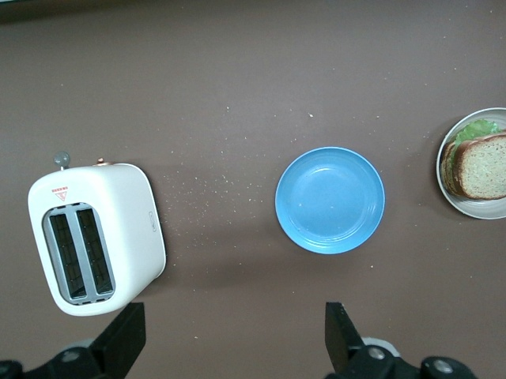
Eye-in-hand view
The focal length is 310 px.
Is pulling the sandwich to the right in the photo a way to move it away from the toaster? yes
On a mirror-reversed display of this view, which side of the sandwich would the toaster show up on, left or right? right
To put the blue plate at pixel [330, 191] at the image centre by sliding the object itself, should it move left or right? left
